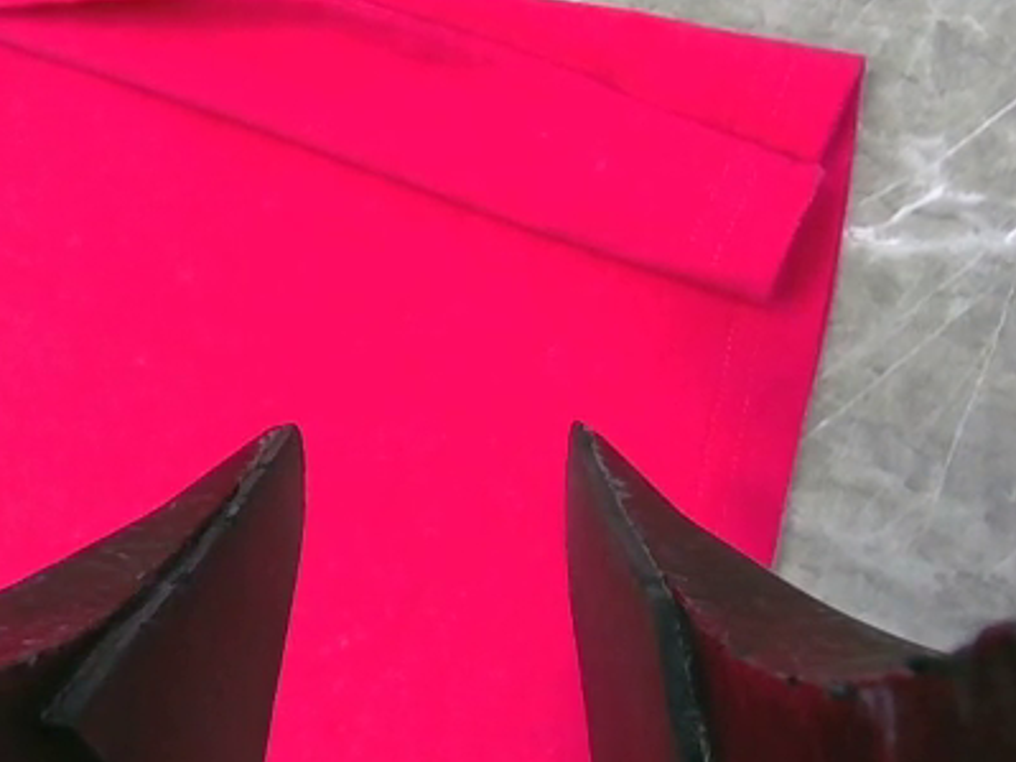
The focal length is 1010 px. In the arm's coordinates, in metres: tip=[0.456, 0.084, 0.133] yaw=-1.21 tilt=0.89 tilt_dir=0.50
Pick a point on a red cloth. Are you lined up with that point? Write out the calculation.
Red cloth: at (34, 200)
Spot straight below the gripper: (525, 399)
Gap right in the picture: about -0.142 m
Gap up in the picture: about 0.056 m
Picture right, in the arm's axes = (cos(yaw), sin(yaw)) = (cos(-1.21), sin(-1.21)) = (0.353, -0.936)
Picture up, in the arm's axes = (-sin(yaw), cos(yaw)) = (0.936, 0.353)
Move = gap right * picture right + gap up * picture up = -0.142 * (0.353, -0.936) + 0.056 * (0.936, 0.353) = (0.002, 0.153) m
Goal = tip + move = (0.456, 0.084) + (0.002, 0.153) = (0.458, 0.237) m
Distance to move = sqrt(0.002^2 + 0.153^2) = 0.153 m
Lined up (within 0.02 m)? 0.153 >= 0.02, so no
